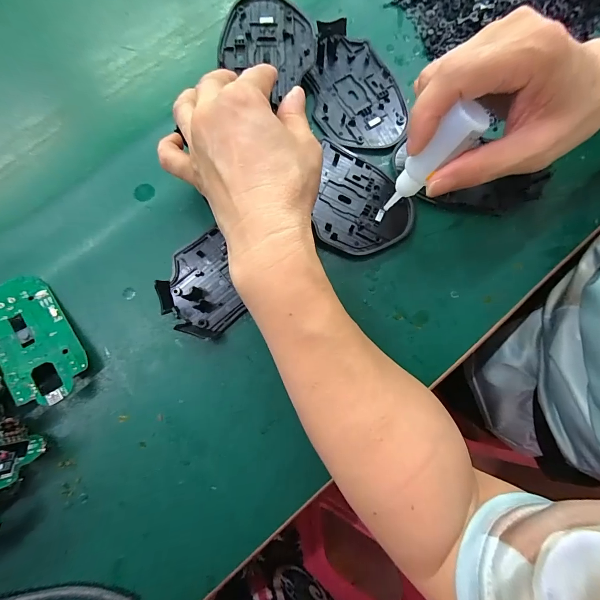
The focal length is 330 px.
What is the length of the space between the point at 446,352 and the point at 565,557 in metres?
0.131

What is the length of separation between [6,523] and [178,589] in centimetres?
11.9

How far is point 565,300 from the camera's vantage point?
280 mm

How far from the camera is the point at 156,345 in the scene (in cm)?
24.1

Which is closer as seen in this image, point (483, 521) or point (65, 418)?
point (483, 521)

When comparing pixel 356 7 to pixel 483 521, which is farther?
pixel 356 7

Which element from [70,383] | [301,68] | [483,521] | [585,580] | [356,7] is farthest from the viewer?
[356,7]

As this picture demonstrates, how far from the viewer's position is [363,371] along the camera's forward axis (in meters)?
0.173

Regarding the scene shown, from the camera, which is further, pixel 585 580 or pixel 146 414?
pixel 146 414

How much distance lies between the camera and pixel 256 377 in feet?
0.790

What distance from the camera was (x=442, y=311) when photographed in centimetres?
24.7

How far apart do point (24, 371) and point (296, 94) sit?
256 millimetres

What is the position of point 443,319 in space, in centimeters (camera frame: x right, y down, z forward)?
(10.9, 1.5, 24.7)

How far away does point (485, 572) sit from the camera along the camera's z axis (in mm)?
146

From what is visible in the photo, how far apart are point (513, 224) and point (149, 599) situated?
369mm

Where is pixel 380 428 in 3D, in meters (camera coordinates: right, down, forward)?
(0.042, 0.066, 0.167)

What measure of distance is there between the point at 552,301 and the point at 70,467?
410 millimetres

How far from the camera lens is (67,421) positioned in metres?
0.229

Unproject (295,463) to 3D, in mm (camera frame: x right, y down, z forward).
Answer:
(-2, 115, 229)

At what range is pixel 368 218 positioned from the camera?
0.831 ft

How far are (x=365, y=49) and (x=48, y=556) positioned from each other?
44.3 centimetres

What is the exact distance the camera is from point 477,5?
270 millimetres

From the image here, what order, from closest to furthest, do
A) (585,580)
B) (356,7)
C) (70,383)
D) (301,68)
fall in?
(585,580), (70,383), (301,68), (356,7)
